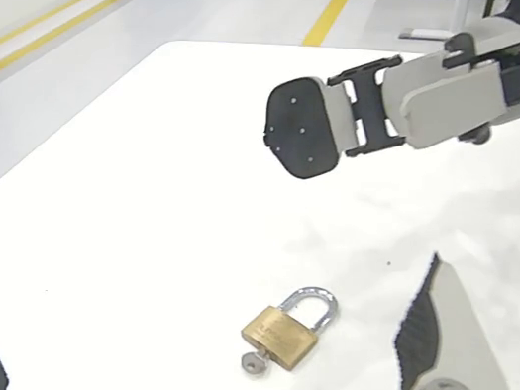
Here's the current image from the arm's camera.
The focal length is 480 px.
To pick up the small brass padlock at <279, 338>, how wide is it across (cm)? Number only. 4.3
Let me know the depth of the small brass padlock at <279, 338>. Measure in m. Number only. 0.333
